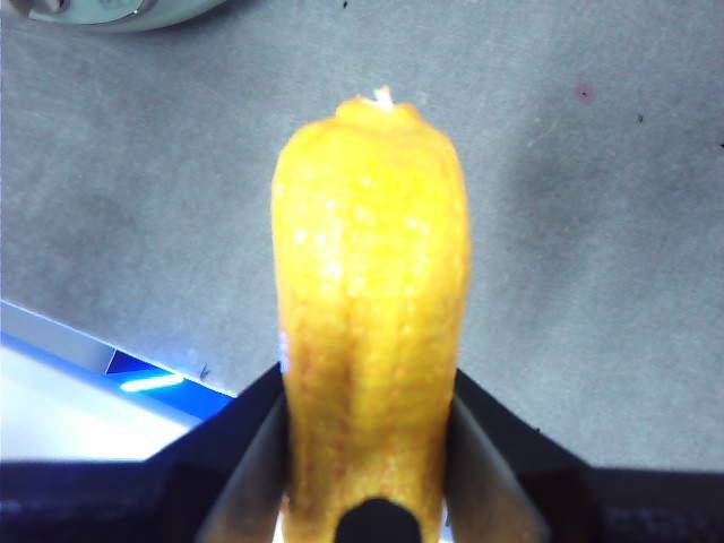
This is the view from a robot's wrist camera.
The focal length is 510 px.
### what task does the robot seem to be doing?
picking up or moving an item

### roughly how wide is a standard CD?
about 12 cm

### If I'm looking through this camera, how far away is the spot at (x=484, y=183)?
In this image, the depth of the spot at (x=484, y=183) is roughly 12.5 inches.

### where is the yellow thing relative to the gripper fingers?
The yellow corn is between the gripper fingers.

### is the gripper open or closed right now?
closed on an object

